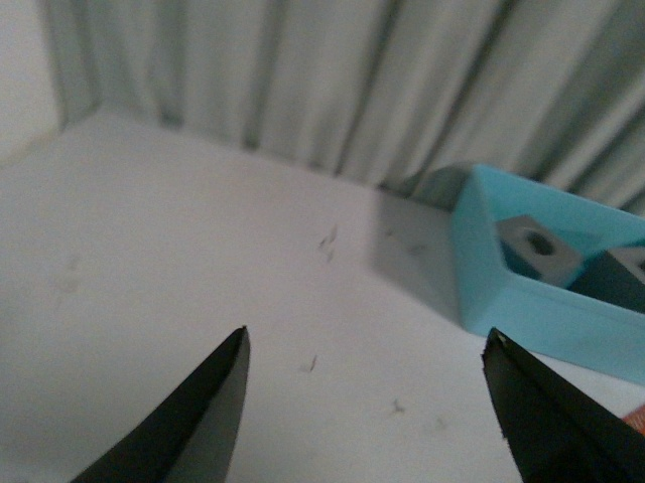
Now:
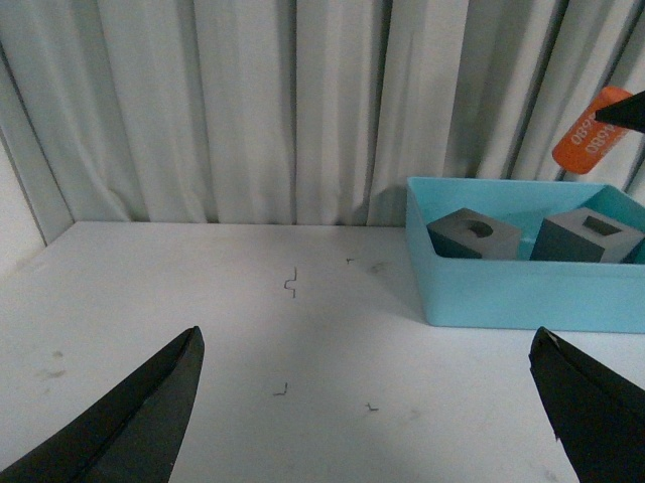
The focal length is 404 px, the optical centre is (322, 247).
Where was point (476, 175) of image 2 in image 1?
[543, 179]
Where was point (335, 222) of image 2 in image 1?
[379, 185]
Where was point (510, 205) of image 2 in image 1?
[566, 221]
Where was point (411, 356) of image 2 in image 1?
[442, 359]
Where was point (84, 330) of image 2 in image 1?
[100, 241]
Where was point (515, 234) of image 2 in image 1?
[575, 260]
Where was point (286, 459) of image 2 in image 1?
[308, 444]
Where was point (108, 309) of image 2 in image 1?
[128, 223]
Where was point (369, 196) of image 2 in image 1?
[425, 170]
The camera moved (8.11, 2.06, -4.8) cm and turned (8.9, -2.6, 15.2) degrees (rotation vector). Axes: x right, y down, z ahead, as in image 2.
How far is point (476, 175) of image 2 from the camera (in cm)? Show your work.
Same point in image 1: (543, 179)
Lens distortion: small
With the camera's turn undone = (543, 179) rotated by (-8.9, 2.6, -15.2) degrees = (544, 183)
Disparity in x = 544 - 476 = 68 px
Pixels from centre = 544 - 322 = 222 px
Depth = (focal length × move right - pixels from centre × move ahead) / disparity = (404 × 8.11 - 222 × (-4.8)) / 68 = (3276.44 - (-1065.6)) / 68 = 4342.04 / 68 = 63.9 cm
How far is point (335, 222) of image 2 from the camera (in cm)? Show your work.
Same point in image 1: (379, 185)
Lens distortion: small
With the camera's turn undone = (379, 185) rotated by (-8.9, 2.6, -15.2) degrees = (387, 232)
Disparity in x = 387 - 335 = 52 px
Pixels from centre = 387 - 322 = 65 px
Depth = (focal length × move right - pixels from centre × move ahead) / disparity = (404 × 8.11 - 65 × (-4.8)) / 52 = (3276.44 - (-312)) / 52 = 3588.44 / 52 = 69.0 cm
